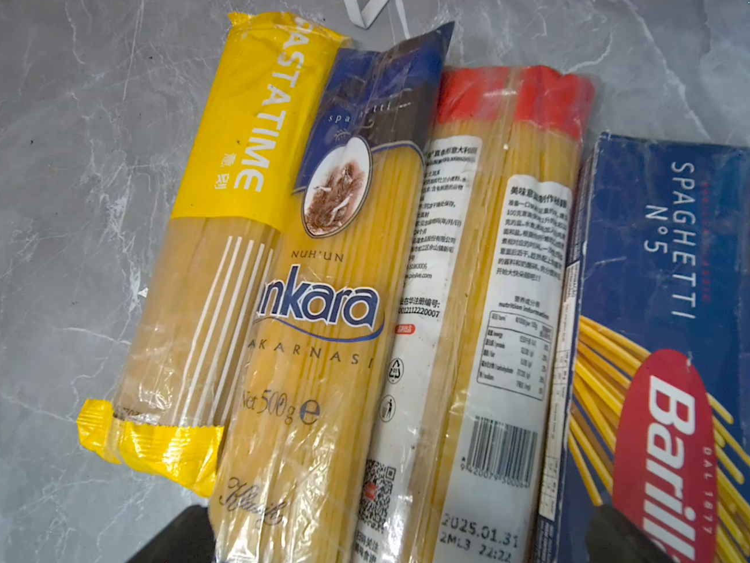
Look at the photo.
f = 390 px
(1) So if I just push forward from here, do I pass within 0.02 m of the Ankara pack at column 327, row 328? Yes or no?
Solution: no
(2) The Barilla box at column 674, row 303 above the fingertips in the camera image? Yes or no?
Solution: yes
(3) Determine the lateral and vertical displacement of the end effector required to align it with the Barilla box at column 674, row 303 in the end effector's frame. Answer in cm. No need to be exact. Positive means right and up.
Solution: (10, 2)
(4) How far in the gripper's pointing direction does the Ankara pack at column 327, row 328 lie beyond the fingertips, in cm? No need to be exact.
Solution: 9
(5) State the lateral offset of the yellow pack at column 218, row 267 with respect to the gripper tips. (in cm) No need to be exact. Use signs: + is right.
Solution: -9
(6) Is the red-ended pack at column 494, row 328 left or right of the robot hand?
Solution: right
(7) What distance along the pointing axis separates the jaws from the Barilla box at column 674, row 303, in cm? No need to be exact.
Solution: 7
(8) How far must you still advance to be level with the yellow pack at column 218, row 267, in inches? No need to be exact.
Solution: 5
